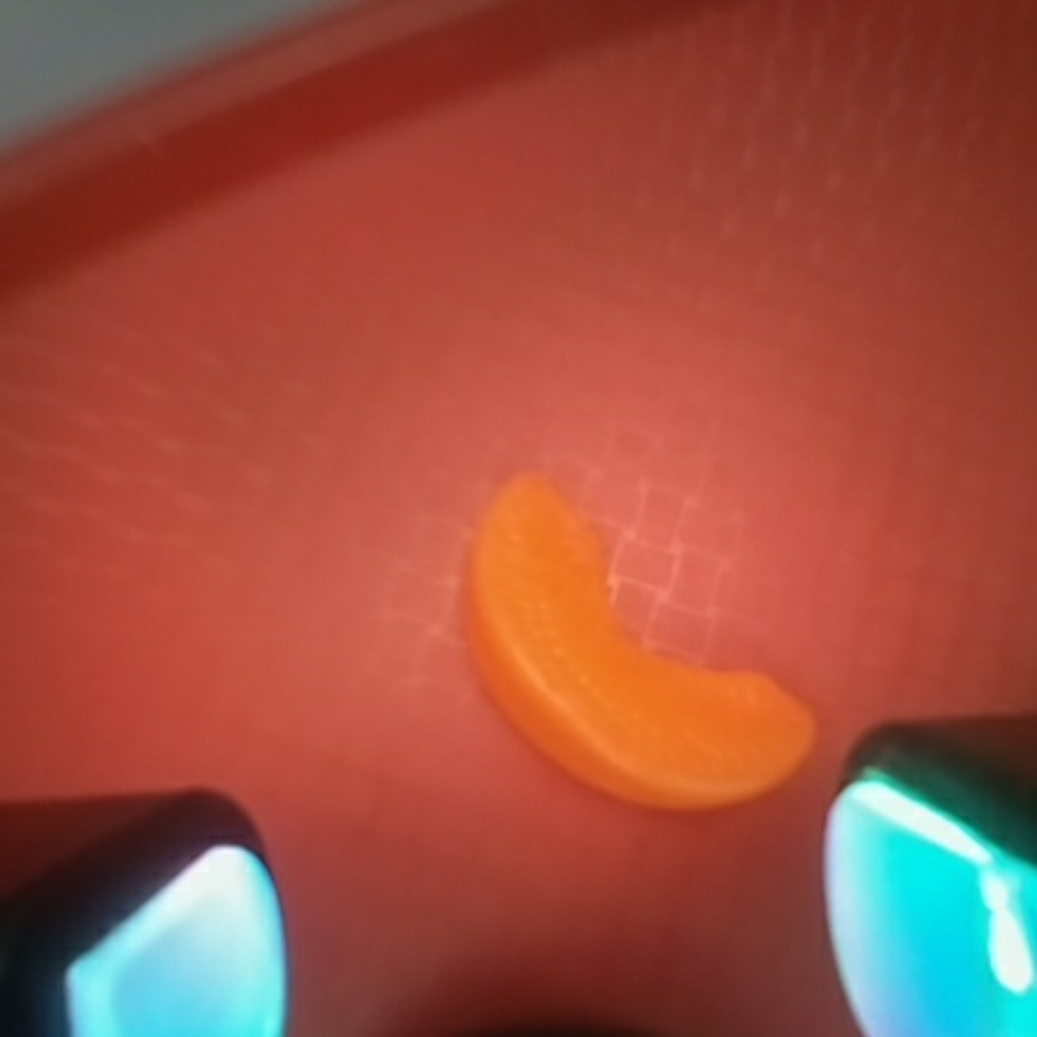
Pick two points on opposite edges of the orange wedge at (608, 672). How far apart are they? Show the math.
Physical size ~ 5.3 cm
Edge pixels: (470, 552), (753, 799)
Size in pixels = sqrt((753 - 470)**2 + (799 - 552)**2) = 376 px
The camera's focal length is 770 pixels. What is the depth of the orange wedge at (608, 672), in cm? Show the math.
Depth = focal length * physical size / size in pixels = 770 * 5.3 / 376 = 10.9 cm
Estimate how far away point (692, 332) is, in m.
0.13
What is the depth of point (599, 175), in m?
0.14
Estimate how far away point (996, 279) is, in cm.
13.9
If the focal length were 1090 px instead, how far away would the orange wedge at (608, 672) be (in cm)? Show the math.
Depth = focal length * physical size / size in pixels = 1090 * 5.3 / 376 = 15.4 cm
